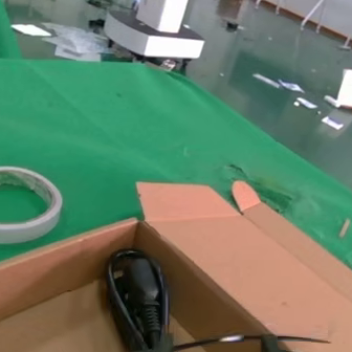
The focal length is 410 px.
1. how far is the spot at pixel column 282, row 85 from the spot at pixel column 343, row 259 in real life
I need it in centimeters. No need to be exact. Write numbers in words.
Three hundred fifty-eight centimetres.
2. camera to the spot at pixel column 33, row 119 distance pls
I need it in centimeters. No need to be exact. Write numbers in words.
Fifty-two centimetres.
3. Depth of the spot at pixel column 125, row 33 from the viewer, in centimeters? No need to be exact. Write numbers in words.
Two hundred eighty-nine centimetres.
4. Length of the straight line joining the spot at pixel column 238, row 175 and the spot at pixel column 125, row 33, in centimeters? No need to be exact. Write numbers in words.
Two hundred fifty-seven centimetres.
5. How far away does the spot at pixel column 297, row 272 sit from the point where this was shot, in centimeters? No need to be exact. Write numbers in words.
Forty-one centimetres.
6. Could you estimate how much farther the spot at pixel column 282, row 85 is from the camera than the spot at pixel column 238, row 175, in centimeters? No need to be exact. Write numbers in words.
Three hundred twenty-seven centimetres.
7. How much distance separates the camera from the spot at pixel column 79, row 211, in centimeters? No need to be exact. Write numbers in words.
Forty centimetres.
